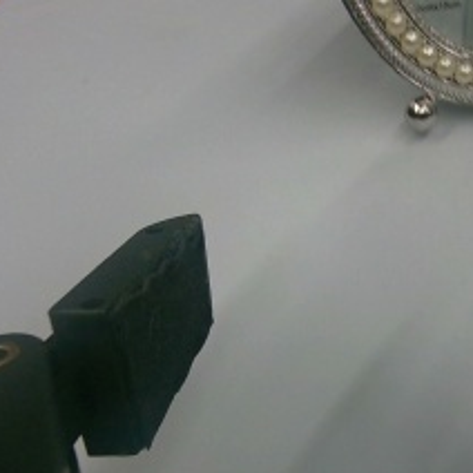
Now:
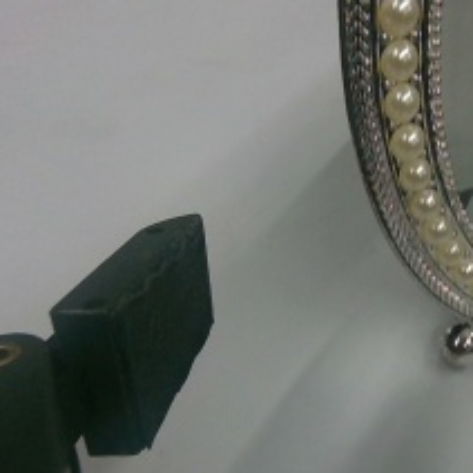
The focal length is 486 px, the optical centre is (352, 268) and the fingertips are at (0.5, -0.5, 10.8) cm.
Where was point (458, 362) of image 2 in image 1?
[421, 126]
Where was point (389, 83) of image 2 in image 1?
out of view
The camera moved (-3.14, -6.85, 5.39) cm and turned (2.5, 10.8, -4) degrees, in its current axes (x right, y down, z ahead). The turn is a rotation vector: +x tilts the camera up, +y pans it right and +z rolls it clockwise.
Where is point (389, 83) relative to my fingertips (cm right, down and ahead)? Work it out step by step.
Same point in image 1: out of view, so can't triangulate
Depth by eye: about 9.0 cm
Right of the camera = (x - centre x) * depth / focal length = (389 - 352) * 9.0 / 486 = 0.7 cm
Down from the camera = (y - centre y) * depth / focal length = (83 - 268) * 9.0 / 486 = -3.4 cm
From the fingertips = (right, down, depth) - fingertips = (0.7, -3.4, 9.0) - (0.5, -0.5, 10.8) = (0.2, -2.9, -1.8) cm
If I closed now, would that point be between the fingertips? no
